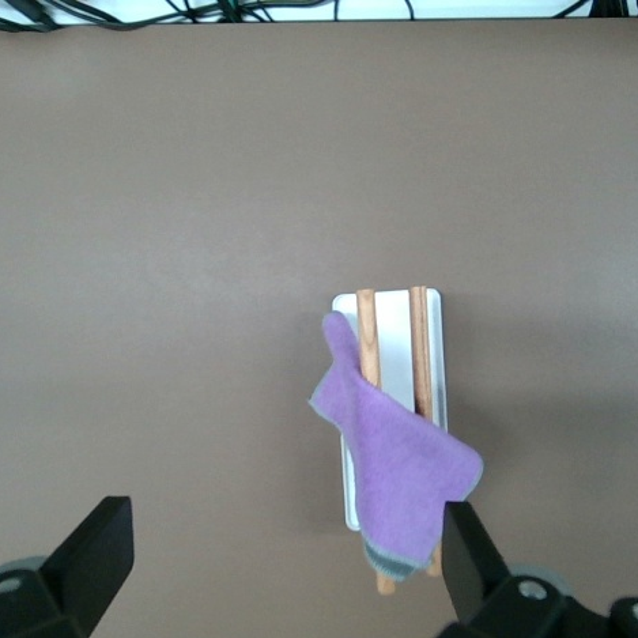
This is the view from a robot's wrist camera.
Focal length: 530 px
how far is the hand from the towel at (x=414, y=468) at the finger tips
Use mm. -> 265
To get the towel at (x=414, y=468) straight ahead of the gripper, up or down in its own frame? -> down
